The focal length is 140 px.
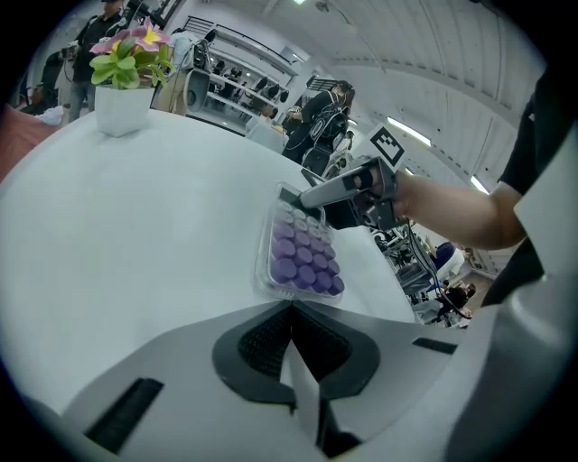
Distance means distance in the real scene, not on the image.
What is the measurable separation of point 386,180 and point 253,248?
18.7 cm

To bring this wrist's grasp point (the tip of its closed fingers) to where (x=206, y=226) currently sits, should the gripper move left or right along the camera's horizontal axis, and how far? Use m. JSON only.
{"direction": "left", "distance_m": 0.084}

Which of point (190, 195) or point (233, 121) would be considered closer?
point (190, 195)

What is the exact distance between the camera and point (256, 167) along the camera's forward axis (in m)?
0.25

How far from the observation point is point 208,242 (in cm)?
10.6

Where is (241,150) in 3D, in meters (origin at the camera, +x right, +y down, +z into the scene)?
(-0.104, -0.181, 0.264)

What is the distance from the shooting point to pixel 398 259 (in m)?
3.56

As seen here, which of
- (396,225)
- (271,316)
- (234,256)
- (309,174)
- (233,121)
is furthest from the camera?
(233,121)

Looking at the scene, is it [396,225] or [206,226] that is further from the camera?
[396,225]

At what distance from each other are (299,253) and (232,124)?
359.9 cm

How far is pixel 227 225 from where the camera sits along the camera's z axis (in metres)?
0.13

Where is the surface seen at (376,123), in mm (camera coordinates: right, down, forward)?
(2684, -3375, 3106)

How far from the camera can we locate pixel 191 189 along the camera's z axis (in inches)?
4.95

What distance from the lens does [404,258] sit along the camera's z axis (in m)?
3.48

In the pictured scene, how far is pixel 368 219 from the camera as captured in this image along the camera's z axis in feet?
0.67

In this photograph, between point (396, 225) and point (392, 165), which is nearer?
point (392, 165)

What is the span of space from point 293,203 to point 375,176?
12.2 cm

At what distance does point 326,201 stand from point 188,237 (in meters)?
0.15

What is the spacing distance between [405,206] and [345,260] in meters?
0.14

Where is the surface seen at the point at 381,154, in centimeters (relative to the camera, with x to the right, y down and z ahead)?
(12.6, -10.6, 15.0)

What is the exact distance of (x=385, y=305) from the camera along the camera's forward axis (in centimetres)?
22.8

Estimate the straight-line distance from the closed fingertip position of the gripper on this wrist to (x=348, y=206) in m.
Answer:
0.17

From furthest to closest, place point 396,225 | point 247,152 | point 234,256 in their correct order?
point 247,152
point 396,225
point 234,256

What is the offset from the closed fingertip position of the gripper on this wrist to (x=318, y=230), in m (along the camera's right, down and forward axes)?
(0.028, -0.055, 0.054)

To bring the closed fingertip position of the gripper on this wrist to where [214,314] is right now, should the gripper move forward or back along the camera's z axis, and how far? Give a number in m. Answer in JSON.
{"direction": "back", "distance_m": 0.034}

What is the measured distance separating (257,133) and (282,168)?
195.5cm

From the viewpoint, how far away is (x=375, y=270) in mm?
293
